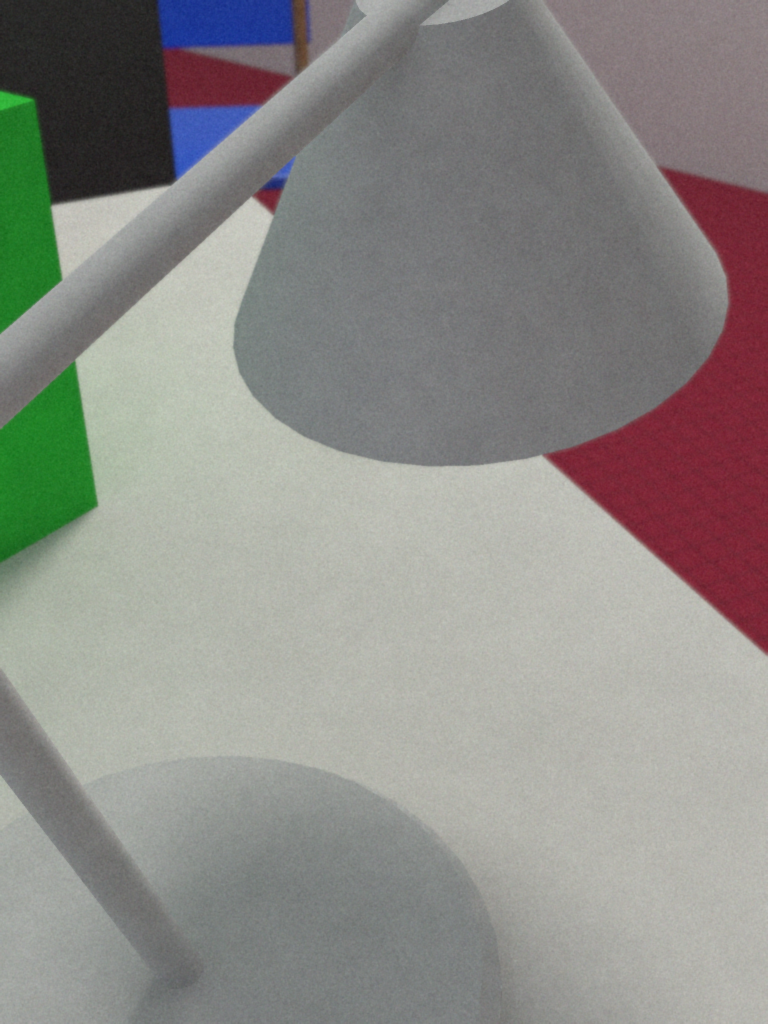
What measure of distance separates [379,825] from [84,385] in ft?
1.128

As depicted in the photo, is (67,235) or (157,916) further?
(67,235)

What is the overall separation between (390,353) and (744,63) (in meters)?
3.432

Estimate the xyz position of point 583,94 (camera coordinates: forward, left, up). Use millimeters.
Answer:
(327, -48, 100)

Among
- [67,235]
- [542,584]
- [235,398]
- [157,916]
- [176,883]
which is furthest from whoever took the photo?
[67,235]

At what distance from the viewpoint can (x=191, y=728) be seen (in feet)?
1.493

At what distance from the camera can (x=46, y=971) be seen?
351mm

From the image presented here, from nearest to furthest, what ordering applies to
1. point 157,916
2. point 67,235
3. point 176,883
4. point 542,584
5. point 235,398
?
1. point 157,916
2. point 176,883
3. point 542,584
4. point 235,398
5. point 67,235

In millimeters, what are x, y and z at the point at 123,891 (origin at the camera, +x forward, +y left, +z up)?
(308, 59, -86)

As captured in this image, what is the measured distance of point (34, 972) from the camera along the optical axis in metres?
0.351

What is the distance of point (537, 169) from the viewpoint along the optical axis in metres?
0.318

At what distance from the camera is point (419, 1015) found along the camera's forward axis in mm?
338

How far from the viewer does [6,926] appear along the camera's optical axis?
1.194 feet

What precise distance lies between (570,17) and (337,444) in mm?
3691

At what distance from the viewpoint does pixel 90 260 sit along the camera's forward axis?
0.251 meters

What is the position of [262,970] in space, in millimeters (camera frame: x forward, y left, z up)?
(350, 31, -118)

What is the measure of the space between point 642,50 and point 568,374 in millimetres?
3574

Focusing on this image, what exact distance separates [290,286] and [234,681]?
6.87 inches

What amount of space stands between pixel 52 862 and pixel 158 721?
8.2cm

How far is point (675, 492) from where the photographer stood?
2.341 m

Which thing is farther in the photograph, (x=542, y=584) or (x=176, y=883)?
(x=542, y=584)

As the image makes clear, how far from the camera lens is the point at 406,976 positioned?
34.8 centimetres

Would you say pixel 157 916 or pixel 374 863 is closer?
pixel 157 916
